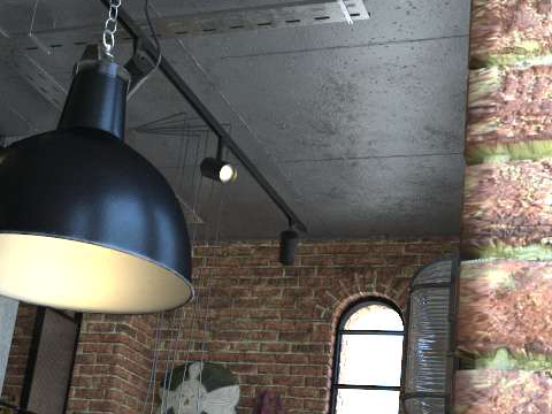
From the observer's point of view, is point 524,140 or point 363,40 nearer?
point 524,140

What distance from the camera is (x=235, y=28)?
364 cm

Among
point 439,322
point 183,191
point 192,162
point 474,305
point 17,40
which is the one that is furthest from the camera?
point 183,191

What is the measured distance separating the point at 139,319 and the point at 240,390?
76 cm

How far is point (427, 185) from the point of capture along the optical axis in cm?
510

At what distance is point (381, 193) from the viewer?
5257mm

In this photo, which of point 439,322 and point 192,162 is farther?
point 192,162

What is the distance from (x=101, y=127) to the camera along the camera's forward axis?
2.08m

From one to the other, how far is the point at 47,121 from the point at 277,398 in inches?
78.7

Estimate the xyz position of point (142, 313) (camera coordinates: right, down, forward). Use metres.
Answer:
(-0.30, 0.24, 2.23)

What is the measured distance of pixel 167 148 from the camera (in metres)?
5.00

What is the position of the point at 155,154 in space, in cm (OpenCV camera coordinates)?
(-61, -26, 508)

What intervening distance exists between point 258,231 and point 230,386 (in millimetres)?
931

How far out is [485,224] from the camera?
62cm

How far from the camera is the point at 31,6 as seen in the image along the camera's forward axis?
3.87 meters

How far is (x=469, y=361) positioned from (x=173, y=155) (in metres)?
4.50

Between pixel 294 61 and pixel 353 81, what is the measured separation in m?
0.27

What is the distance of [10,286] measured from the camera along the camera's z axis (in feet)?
7.30

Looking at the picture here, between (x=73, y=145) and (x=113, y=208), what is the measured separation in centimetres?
17

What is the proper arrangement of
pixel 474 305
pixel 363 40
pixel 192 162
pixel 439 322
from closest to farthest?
pixel 474 305, pixel 439 322, pixel 363 40, pixel 192 162

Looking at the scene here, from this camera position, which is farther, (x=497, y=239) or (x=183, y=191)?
(x=183, y=191)

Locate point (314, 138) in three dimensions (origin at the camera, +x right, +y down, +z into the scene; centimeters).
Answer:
(18, -32, 472)

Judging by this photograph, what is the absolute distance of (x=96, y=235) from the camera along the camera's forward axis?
5.95 ft
